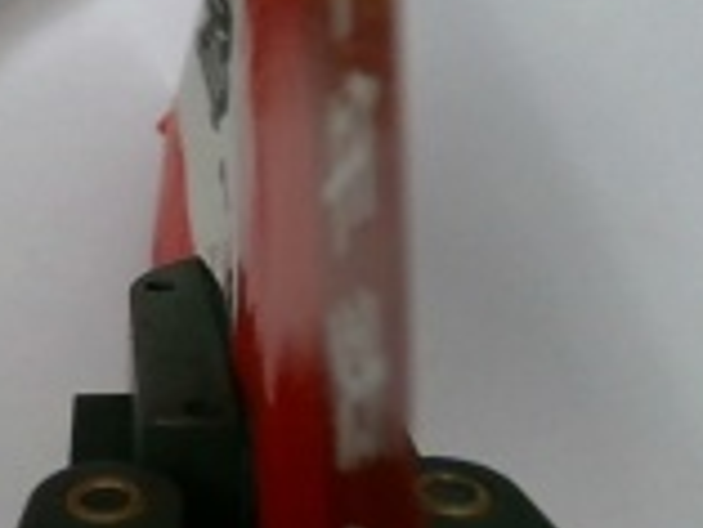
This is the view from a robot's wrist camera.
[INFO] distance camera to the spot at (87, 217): 256 mm
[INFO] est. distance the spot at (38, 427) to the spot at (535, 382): 130 mm
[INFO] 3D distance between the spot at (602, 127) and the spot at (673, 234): 34 mm
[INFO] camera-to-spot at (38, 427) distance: 244 mm
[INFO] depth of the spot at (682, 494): 269 mm
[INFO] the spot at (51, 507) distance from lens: 68 mm
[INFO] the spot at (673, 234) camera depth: 281 mm
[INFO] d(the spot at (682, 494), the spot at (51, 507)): 229 mm
